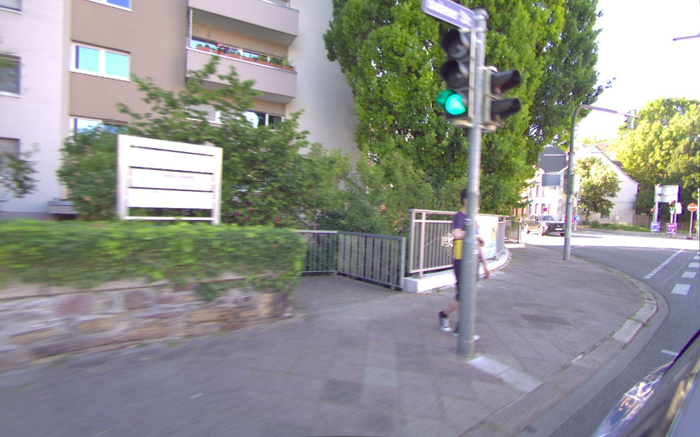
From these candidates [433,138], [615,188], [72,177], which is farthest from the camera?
[615,188]

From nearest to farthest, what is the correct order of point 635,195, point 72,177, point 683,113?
point 72,177, point 635,195, point 683,113

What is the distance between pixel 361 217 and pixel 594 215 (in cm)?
5666

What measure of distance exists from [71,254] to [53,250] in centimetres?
12

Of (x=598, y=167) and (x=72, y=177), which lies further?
(x=598, y=167)

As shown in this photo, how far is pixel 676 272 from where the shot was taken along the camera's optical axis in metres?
9.83

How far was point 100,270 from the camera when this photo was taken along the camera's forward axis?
3.12 m

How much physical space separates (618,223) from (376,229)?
173 ft

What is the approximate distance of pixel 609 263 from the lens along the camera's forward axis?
11.8 metres

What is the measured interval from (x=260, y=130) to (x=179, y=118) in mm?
1334

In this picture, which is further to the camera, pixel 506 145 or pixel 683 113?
pixel 683 113

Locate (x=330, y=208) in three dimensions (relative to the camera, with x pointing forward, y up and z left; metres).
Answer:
(8.40, 0.14, 0.34)

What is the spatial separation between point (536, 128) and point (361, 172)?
9233 mm

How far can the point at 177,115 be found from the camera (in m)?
5.78

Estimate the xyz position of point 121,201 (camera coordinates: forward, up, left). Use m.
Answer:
(4.02, 0.13, 2.48)

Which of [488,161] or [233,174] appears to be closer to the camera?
[233,174]

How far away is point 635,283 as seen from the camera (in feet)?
25.7

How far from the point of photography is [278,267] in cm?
765

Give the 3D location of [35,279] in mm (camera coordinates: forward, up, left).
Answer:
(2872, -500, 2458)

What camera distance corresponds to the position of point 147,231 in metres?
3.31

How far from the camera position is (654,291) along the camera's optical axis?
23.2 feet

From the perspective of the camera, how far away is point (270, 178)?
288 inches

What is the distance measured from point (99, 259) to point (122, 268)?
191 mm
